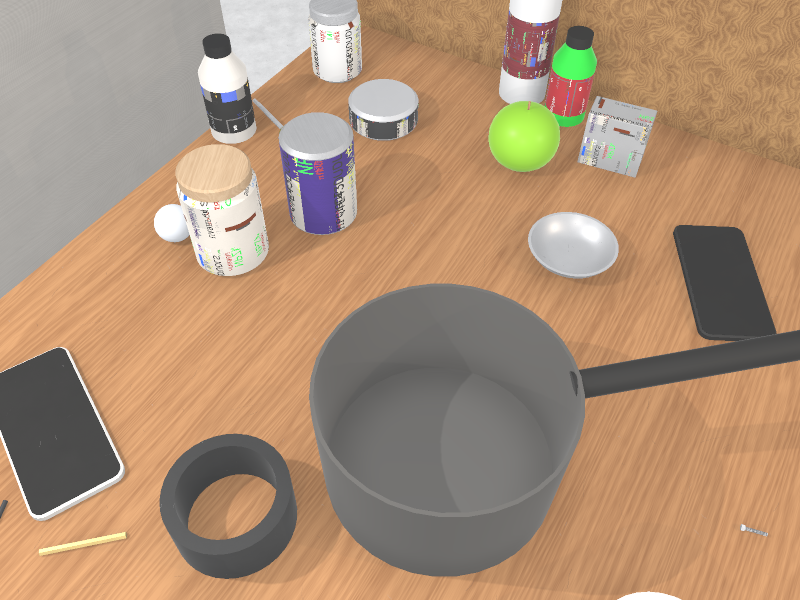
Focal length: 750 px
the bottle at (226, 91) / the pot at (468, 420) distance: 46.8 cm
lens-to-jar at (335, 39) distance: 93.2 cm
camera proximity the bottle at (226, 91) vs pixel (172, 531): Pixel (172, 531)
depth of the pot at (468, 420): 65.7 cm
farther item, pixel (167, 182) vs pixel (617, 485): Pixel (167, 182)
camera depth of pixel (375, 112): 88.9 cm
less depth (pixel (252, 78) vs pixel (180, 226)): Pixel (180, 226)
